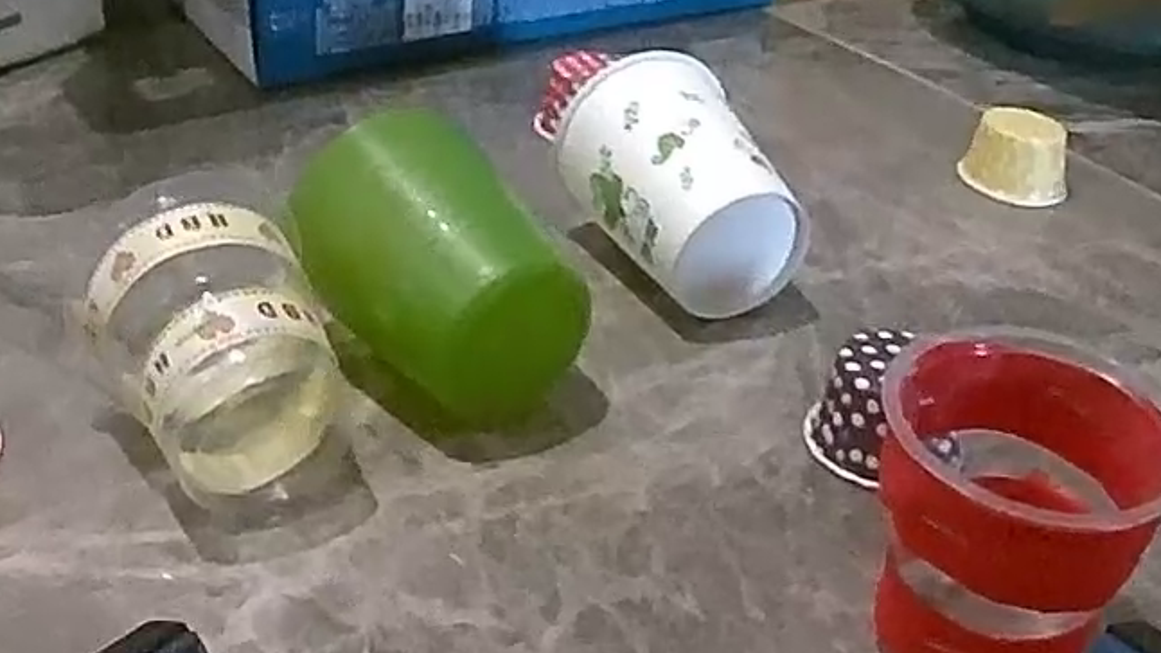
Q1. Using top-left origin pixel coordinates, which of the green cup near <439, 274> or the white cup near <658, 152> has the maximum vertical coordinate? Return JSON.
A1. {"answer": "the green cup"}

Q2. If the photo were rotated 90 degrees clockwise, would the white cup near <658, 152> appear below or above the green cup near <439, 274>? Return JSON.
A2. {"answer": "below"}

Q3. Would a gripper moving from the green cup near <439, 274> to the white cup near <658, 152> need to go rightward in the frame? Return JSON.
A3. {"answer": "yes"}

